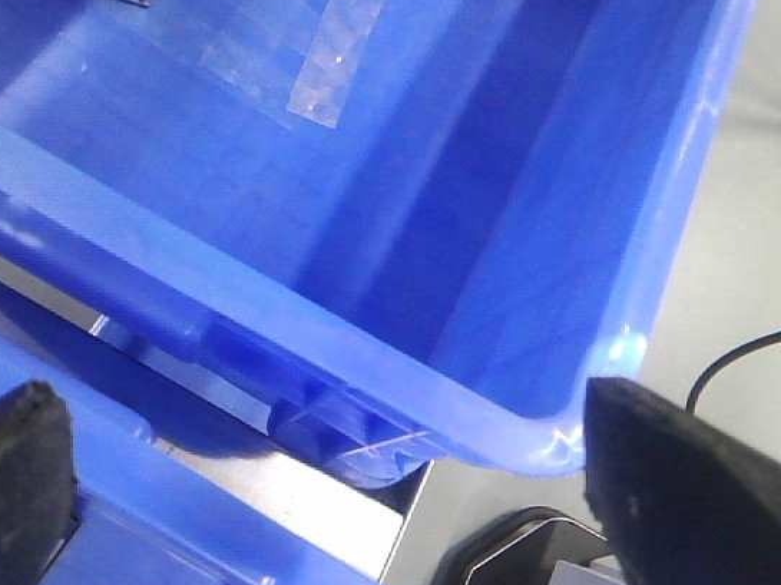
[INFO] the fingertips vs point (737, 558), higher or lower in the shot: higher
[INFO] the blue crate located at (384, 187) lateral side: right
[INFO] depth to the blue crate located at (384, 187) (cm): 39.3
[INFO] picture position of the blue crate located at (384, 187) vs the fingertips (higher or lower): higher
